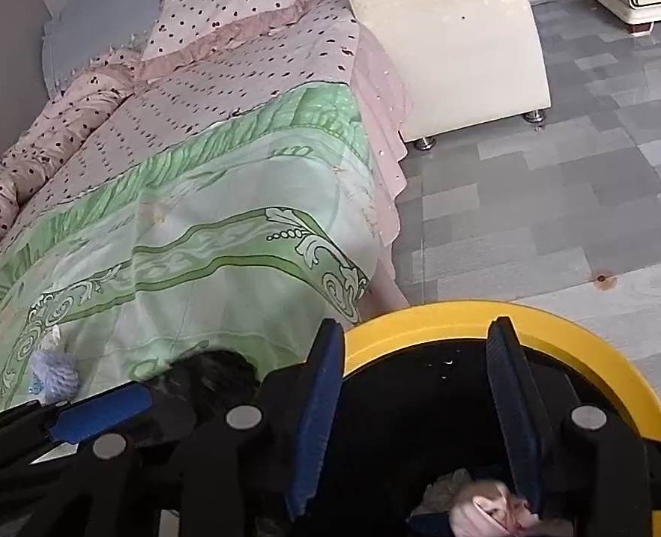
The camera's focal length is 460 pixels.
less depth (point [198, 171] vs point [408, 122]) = point [198, 171]
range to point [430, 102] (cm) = 122
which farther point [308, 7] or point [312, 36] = point [308, 7]
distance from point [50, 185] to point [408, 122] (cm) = 116
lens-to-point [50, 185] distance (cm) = 128
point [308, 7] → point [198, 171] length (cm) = 100
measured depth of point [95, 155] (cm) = 128
